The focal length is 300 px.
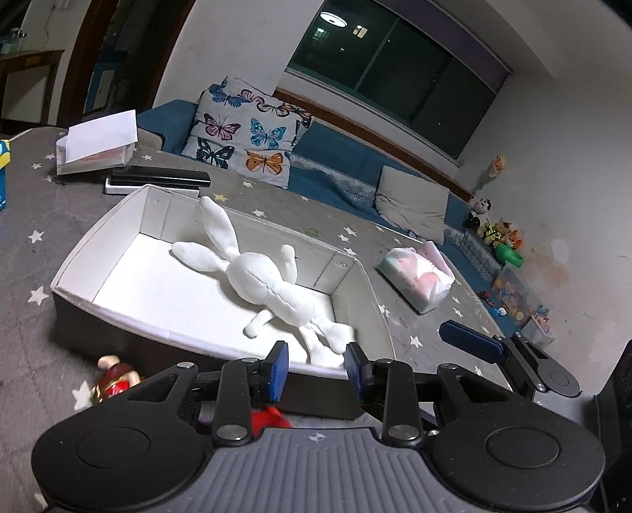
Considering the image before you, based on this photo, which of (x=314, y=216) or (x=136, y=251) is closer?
(x=136, y=251)

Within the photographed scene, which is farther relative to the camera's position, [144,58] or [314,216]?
[144,58]

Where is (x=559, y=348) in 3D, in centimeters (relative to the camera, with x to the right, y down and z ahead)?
(166.1, 50.0, 147.1)

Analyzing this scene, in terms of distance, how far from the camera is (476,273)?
200.2cm

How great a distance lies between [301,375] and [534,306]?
78.37 inches

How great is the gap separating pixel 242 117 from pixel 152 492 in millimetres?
1702

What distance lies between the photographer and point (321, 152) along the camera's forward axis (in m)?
1.837

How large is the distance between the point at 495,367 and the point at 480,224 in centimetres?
218.7

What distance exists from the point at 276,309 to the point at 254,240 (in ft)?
0.297

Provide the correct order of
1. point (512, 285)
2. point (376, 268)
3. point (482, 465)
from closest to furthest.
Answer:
point (482, 465), point (376, 268), point (512, 285)

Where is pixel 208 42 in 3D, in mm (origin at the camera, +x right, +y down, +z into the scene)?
(-719, -1532, 1352)

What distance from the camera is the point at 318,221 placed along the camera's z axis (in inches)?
22.99

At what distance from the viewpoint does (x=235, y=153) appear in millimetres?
1416

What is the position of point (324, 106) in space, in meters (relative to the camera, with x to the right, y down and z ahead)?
(0.044, -1.414, 2.145)

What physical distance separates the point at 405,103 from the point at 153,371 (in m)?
2.987

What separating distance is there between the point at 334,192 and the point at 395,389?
185.4 cm

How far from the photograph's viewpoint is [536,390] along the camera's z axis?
0.136 m

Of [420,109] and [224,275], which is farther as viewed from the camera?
[420,109]

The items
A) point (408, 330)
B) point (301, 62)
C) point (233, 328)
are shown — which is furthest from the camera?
point (301, 62)

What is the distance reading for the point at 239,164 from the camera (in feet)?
4.668

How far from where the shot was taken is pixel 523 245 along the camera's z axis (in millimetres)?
1931

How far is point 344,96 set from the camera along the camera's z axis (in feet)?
7.082

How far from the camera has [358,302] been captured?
1.119 feet
